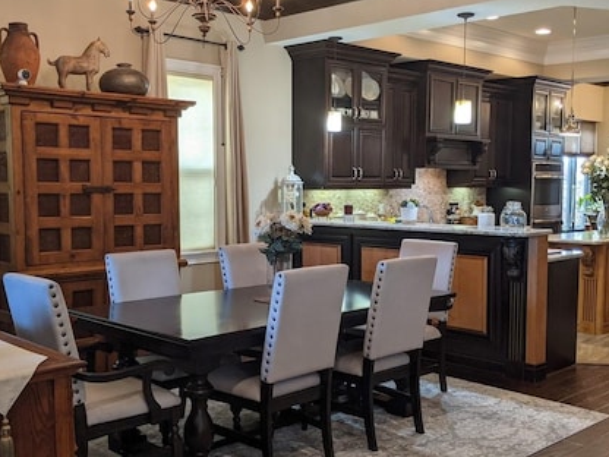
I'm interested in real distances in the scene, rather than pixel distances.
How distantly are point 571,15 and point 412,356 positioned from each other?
5.20 metres

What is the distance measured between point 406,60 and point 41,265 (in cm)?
479

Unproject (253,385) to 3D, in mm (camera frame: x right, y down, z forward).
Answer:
(-248, 774, 3519)

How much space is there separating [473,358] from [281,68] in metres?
3.31

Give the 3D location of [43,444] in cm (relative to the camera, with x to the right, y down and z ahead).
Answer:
(-86, 71, 236)

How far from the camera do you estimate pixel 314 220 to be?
274 inches

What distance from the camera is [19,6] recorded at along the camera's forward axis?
522cm

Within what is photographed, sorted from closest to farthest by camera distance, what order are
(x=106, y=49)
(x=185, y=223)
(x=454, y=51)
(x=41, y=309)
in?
(x=41, y=309) < (x=106, y=49) < (x=185, y=223) < (x=454, y=51)

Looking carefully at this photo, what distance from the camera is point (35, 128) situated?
182 inches

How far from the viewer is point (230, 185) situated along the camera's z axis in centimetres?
638

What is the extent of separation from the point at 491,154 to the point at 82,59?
18.6 feet

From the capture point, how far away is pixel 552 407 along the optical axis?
15.2 feet

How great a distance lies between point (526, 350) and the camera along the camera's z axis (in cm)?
527

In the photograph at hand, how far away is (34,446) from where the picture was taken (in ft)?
7.69

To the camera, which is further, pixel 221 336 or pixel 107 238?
pixel 107 238

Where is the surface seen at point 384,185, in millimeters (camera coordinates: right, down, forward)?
(845, -455, 7614)

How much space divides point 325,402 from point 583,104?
8.75m

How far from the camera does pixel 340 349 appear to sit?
421 centimetres

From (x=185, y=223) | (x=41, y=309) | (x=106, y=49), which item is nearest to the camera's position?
(x=41, y=309)

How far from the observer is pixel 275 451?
3874 mm

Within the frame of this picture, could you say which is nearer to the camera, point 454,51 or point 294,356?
point 294,356

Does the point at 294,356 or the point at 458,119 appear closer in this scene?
the point at 294,356

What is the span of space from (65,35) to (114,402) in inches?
131
